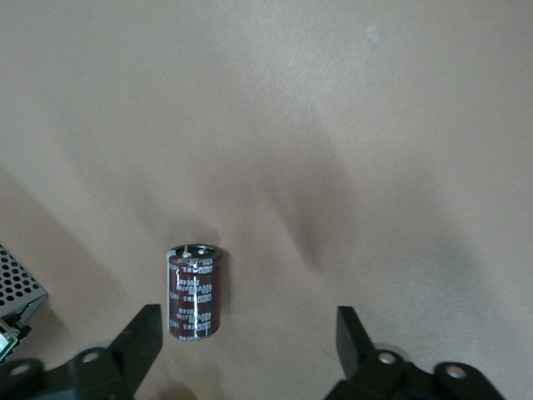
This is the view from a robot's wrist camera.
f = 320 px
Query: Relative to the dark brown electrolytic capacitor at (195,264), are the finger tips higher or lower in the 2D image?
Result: lower
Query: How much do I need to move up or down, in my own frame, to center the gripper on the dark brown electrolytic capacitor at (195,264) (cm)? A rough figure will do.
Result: 3 cm up
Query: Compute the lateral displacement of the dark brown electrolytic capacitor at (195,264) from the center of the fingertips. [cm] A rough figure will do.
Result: 3 cm left
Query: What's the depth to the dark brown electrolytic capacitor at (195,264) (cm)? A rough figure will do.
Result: roughly 17 cm
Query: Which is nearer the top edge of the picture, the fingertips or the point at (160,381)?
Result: the fingertips
